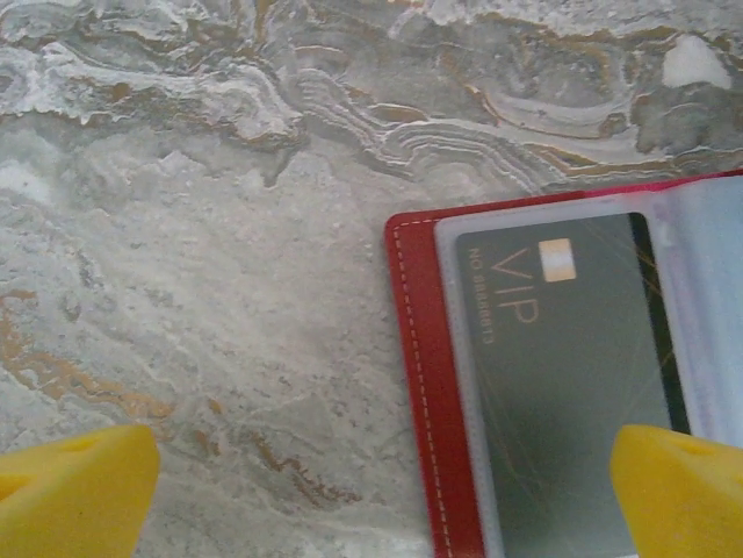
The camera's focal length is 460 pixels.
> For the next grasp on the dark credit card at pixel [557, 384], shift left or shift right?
right
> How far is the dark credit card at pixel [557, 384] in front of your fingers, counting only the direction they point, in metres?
0.028
